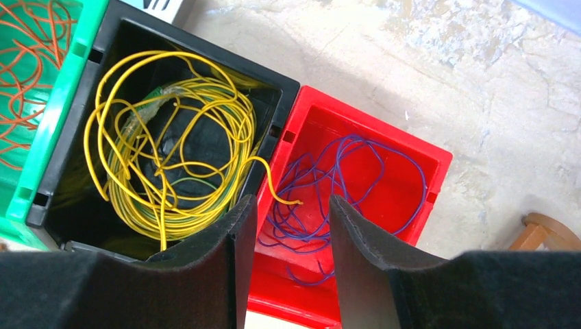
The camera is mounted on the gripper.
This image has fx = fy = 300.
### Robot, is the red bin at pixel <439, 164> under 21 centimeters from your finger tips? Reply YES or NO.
YES

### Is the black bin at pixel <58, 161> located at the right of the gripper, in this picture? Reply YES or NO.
NO

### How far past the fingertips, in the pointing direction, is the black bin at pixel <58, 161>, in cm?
about 2.9 centimeters

